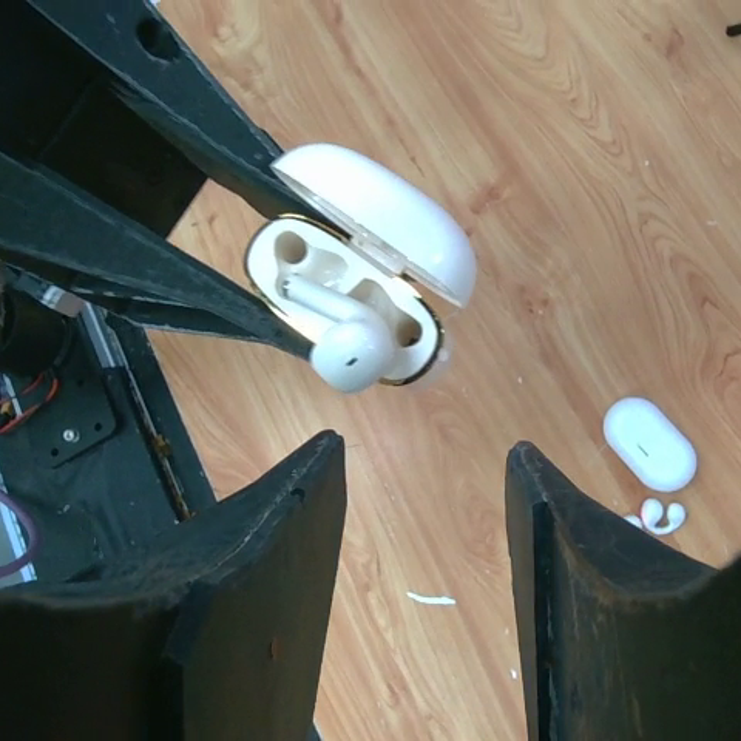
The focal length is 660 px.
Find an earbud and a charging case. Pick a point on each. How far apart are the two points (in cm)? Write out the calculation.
Earbud: pixel (354, 348), depth ≈ 13.5 cm
Charging case: pixel (405, 250), depth ≈ 13.0 cm
Gap across the image ≈ 2.2 cm
Depth gap = 13.5 - 13.0 = 0.5 cm
Straight-line distance = √(gap across the image² + depth gap²) = √(2.2² + 0.5²) = 2.3 cm
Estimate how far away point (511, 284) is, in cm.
48.2
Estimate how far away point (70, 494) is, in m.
0.503
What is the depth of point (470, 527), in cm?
45.5
